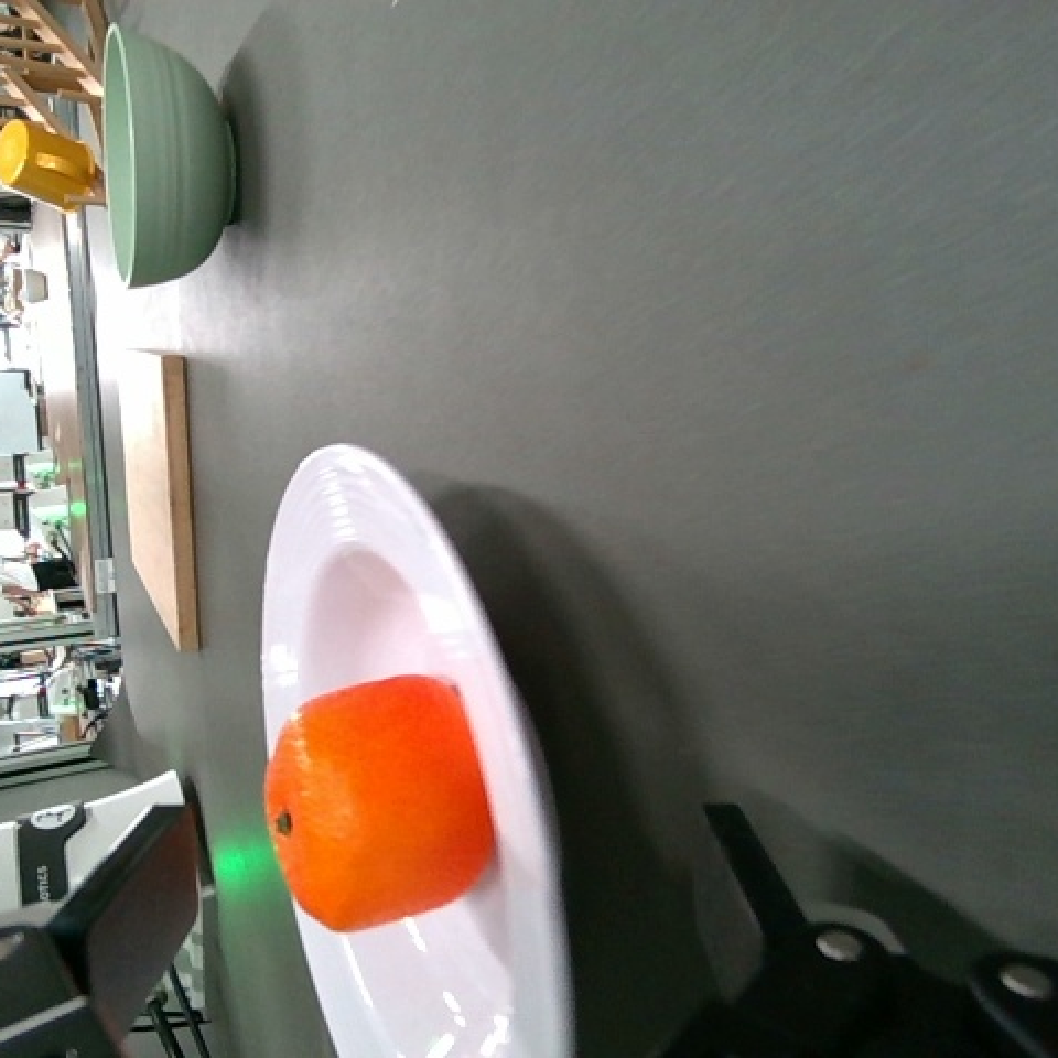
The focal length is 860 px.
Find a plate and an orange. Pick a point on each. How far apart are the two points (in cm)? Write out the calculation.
Plate: pixel (369, 594), depth ~ 28.1 cm
Orange: pixel (373, 787), depth ~ 20.9 cm
Gap in the image plane ~ 4.4 cm
Depth gap = 28.1 - 20.9 = 7.2 cm
Total distance = sqrt(gap in the image plane**2 + depth gap**2) = sqrt(4.4**2 + 7.2**2) = 8.4 cm
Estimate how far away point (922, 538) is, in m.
0.13
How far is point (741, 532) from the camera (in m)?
0.16
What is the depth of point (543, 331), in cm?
21.3
